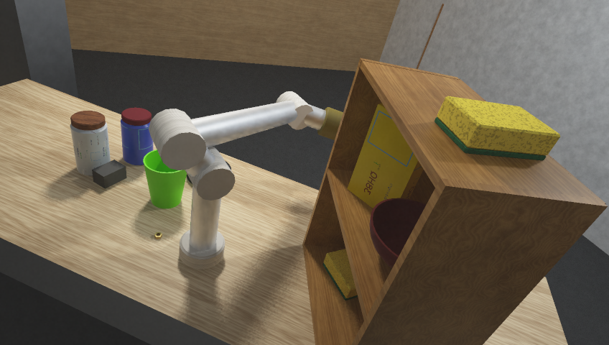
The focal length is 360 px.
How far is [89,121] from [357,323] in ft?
2.18

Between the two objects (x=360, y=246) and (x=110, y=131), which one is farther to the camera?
(x=110, y=131)

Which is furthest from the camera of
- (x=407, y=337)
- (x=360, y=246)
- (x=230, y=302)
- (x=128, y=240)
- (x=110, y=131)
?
(x=110, y=131)

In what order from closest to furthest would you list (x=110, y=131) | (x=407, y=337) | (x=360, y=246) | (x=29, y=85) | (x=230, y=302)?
(x=407, y=337) → (x=360, y=246) → (x=230, y=302) → (x=110, y=131) → (x=29, y=85)

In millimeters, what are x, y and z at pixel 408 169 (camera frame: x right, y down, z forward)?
(151, -5, 527)

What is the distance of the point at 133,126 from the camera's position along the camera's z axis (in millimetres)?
822

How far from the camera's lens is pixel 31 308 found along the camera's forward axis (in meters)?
0.24

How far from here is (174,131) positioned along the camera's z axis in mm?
498

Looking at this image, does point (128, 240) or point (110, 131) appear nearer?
point (128, 240)

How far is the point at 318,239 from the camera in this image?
773 mm

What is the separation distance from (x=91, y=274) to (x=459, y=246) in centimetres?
59.2

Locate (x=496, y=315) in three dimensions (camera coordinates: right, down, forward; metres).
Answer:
(0.228, 0.170, 0.432)

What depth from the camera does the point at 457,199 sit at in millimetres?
314

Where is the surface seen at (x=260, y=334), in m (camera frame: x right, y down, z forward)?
(-0.073, 0.268, 0.604)

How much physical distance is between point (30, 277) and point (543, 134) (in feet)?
1.48

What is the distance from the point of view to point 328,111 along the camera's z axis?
2.727 feet

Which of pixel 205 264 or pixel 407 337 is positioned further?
pixel 205 264

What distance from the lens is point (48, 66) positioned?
5.626 ft

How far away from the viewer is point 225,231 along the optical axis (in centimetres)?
77.4

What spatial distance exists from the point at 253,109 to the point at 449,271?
1.485ft

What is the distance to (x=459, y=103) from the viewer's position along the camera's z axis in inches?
15.20

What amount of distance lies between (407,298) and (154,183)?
555 mm

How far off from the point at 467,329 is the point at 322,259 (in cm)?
35.2
